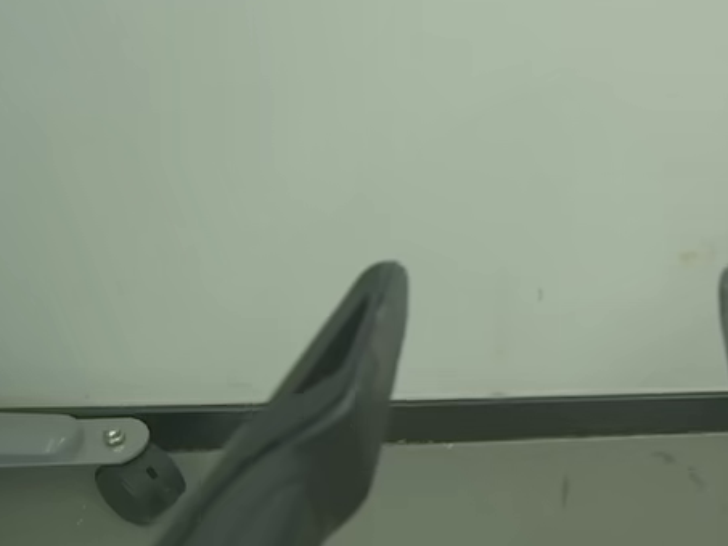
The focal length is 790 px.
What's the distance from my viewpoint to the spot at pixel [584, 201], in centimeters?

58.0 cm

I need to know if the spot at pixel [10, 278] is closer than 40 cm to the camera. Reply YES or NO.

NO

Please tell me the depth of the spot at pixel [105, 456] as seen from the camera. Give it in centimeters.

67.3 cm

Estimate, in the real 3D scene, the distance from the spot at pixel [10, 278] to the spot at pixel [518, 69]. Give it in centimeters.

40.8 cm

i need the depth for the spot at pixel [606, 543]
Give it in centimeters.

63.6 cm

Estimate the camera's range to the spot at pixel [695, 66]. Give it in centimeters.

50.9 cm

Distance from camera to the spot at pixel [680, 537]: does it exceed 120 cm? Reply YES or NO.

NO

